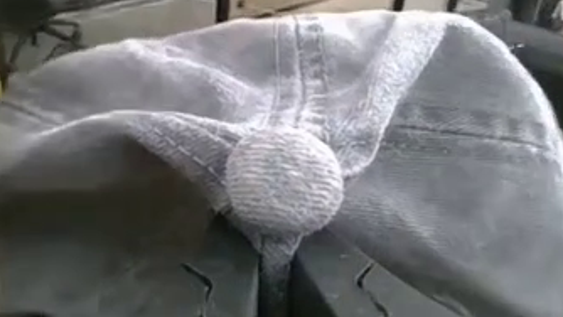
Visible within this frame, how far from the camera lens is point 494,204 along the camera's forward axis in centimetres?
12.3

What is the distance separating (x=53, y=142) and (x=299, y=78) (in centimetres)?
5.5

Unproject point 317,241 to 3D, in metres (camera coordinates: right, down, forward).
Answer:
(0.005, 0.012, 0.084)

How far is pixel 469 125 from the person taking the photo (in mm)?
124

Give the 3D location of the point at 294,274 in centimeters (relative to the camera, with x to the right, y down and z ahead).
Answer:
(0.1, 1.6, 7.9)

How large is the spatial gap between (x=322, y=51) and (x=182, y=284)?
0.072 metres

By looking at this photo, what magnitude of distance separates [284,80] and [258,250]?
5.0cm

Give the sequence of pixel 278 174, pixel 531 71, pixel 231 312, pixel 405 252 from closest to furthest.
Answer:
pixel 231 312
pixel 278 174
pixel 405 252
pixel 531 71

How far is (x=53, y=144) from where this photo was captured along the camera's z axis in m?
0.113

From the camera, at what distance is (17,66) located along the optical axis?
2.726m

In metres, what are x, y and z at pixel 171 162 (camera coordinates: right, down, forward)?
(-0.022, 0.001, 0.106)

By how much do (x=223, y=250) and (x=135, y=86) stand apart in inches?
2.31

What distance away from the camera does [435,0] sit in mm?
4218

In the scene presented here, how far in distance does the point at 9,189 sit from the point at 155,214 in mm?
35

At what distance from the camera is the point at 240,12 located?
415.9 cm

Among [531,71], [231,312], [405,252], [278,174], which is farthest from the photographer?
[531,71]

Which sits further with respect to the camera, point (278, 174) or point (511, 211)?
point (511, 211)

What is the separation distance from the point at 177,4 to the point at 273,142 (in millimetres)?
4415

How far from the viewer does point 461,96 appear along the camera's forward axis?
0.125 metres

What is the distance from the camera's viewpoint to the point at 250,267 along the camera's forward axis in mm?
75

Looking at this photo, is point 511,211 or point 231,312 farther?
point 511,211

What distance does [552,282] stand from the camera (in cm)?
12.4

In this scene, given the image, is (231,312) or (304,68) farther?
(304,68)
